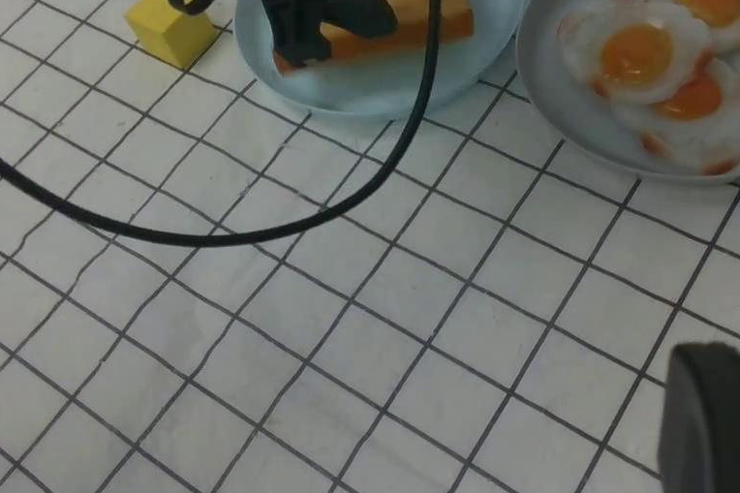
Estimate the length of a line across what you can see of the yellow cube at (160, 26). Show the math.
Real size ≈ 5.3 cm
Edges: (128, 10), (206, 49)
Apparent size = sqrt((206 - 128)^2 + (49 - 10)^2) = 87 px
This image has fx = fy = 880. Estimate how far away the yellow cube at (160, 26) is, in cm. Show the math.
Distance from the camera = focal length * real size / apparent size = 880 * 5.3 / 87 = 53.6 cm
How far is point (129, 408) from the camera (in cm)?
45.2
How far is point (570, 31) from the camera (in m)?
0.53
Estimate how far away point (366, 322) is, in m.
0.46
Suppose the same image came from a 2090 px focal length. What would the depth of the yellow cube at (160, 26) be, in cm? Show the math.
Distance from the camera = focal length * real size / apparent size = 2090 * 5.3 / 87 = 127.3 cm
